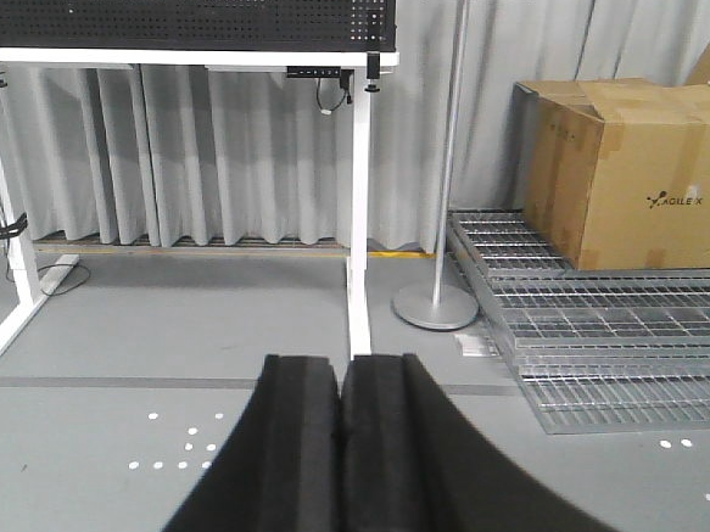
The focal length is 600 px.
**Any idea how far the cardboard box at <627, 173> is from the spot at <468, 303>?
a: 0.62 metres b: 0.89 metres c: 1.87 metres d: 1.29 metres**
a

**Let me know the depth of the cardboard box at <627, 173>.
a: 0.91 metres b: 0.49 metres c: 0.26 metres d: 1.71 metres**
d

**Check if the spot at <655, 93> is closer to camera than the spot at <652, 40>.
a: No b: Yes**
b

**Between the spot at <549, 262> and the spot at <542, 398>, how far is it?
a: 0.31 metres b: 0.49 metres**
b

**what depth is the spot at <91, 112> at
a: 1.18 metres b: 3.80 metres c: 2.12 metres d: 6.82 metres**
c

